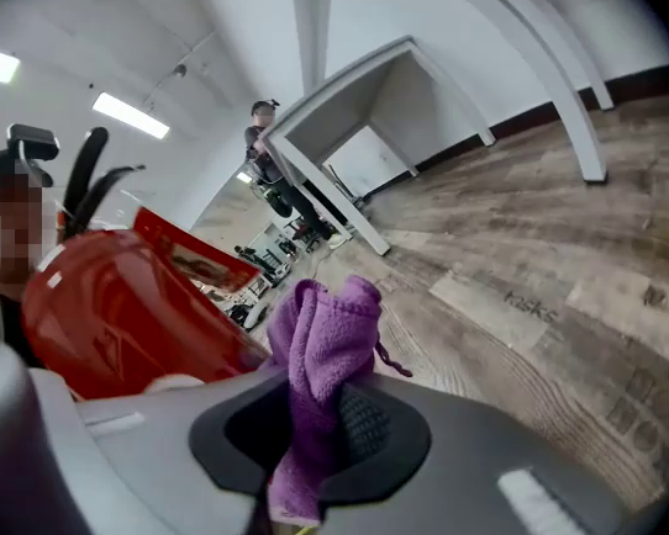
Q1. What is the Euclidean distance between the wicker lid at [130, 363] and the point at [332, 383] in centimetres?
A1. no wicker lid visible

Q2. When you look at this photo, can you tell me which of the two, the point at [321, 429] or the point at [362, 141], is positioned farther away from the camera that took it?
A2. point at [362, 141]

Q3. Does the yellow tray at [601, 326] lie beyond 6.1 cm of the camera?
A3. not in view

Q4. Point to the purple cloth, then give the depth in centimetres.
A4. [319, 333], 8.7 cm

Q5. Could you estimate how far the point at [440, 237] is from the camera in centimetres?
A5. 57.9

